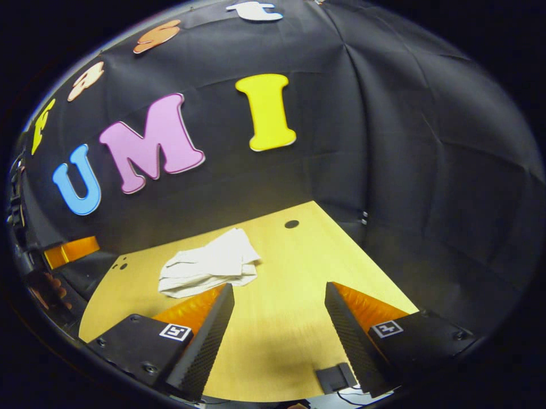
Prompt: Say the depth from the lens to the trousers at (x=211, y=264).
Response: Roughly 47.3 cm from the viewpoint.

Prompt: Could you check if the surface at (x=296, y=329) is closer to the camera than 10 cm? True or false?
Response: False

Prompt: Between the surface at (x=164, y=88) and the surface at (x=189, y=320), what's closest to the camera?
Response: The surface at (x=189, y=320) is nearer the lens.

